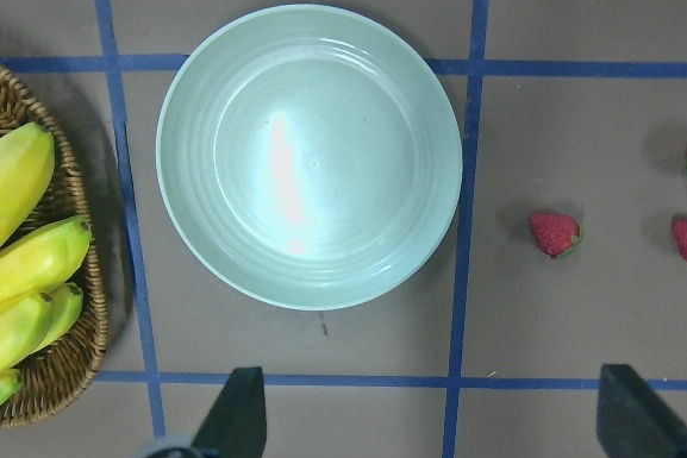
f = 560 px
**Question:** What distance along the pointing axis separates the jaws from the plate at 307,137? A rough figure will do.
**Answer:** The plate at 307,137: 23 centimeters.

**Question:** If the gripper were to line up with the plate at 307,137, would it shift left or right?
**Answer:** Looks like left.

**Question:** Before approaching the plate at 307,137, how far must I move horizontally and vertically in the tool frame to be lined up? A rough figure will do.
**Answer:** It's 7 centimeters left and 6 centimeters up.

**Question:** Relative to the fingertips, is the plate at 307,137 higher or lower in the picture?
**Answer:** The plate at 307,137 is higher in the picture.

